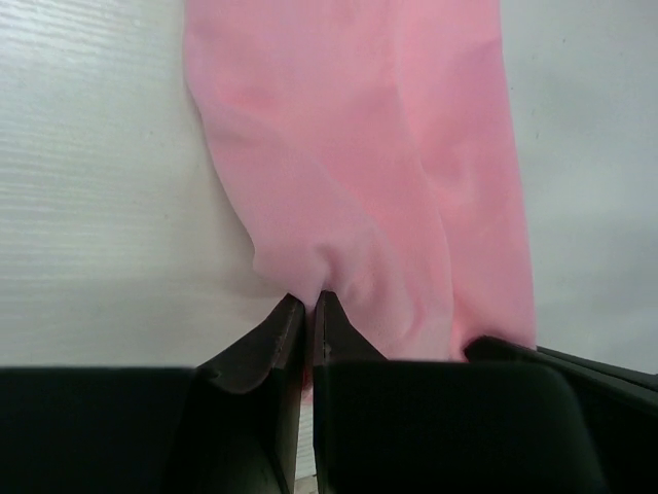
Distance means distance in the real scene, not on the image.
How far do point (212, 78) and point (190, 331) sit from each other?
0.111m

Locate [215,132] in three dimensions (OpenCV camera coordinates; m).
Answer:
(-0.046, -0.051, 0.168)

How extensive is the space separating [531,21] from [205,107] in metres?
0.225

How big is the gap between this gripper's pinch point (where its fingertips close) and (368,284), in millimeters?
24

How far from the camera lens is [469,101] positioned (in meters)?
0.222

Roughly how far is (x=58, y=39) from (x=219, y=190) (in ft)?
0.256

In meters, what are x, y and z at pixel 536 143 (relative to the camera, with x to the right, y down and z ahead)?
(0.149, -0.078, 0.282)

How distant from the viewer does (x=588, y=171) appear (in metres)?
0.321

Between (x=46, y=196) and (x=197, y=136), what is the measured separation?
0.062m

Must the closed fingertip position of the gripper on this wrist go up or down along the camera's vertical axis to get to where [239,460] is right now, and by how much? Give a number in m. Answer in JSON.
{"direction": "down", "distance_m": 0.017}

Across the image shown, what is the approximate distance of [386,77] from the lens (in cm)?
19.4

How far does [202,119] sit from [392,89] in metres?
0.092

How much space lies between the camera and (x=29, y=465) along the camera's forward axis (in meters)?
0.030

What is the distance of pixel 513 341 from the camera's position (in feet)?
0.587

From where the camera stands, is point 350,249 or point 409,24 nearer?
point 350,249

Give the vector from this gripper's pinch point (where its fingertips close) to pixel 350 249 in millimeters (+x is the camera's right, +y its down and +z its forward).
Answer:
(15, -18, 2)

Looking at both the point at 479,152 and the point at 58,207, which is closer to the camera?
the point at 58,207

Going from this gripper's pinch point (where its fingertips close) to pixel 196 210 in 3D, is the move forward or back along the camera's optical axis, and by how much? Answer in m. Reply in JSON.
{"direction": "forward", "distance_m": 0.027}

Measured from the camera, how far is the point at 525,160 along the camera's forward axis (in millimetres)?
280

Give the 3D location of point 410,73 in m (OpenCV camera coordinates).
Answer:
(0.044, -0.092, 0.205)

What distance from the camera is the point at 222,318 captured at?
0.628 ft

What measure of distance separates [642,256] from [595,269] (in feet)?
0.273

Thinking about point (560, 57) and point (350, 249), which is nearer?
point (350, 249)

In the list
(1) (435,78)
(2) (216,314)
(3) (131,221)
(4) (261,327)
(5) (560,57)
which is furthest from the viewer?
(5) (560,57)

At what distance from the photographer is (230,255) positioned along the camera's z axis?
0.188 m

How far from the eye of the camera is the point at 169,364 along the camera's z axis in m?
0.182

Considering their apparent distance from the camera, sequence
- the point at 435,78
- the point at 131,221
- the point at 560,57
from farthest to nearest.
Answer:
the point at 560,57 > the point at 435,78 > the point at 131,221
